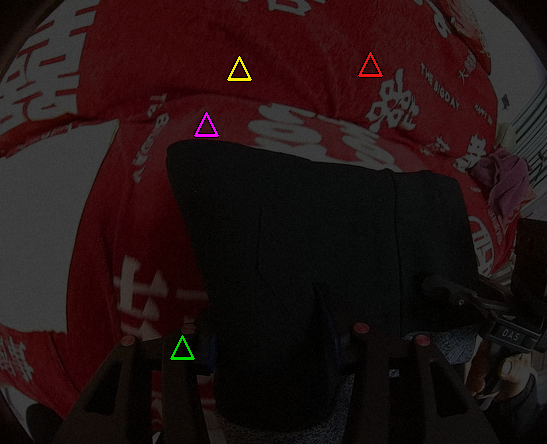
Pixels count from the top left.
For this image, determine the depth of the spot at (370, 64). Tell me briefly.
The spot at (370, 64) sits 325 mm from the camera.
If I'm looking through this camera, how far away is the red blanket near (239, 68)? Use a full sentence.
The red blanket near (239, 68) has a depth from the camera of 296 mm.
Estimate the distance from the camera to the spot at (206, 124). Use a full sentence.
The camera is separated from the spot at (206, 124) by 314 mm.
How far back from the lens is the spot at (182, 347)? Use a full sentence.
Measured from the camera, the spot at (182, 347) is 68 mm away.
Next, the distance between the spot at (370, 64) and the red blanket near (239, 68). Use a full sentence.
The direct distance between the spot at (370, 64) and the red blanket near (239, 68) works out to 291 mm.
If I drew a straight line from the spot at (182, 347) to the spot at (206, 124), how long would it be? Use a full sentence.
The 3D distance between the spot at (182, 347) and the spot at (206, 124) comes to 346 mm.
